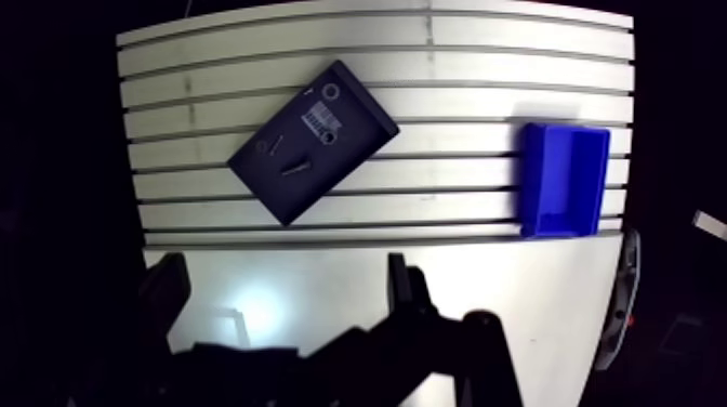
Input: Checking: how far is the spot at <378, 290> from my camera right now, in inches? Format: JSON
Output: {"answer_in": 24.7}
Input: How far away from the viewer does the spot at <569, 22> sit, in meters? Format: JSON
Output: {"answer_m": 0.499}
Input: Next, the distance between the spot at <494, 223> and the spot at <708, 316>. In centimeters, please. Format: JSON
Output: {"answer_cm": 220.9}
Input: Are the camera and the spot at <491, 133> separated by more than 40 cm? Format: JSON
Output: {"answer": true}
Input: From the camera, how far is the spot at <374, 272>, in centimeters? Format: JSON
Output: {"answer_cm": 61.5}
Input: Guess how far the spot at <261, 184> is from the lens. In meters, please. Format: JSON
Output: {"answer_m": 0.585}
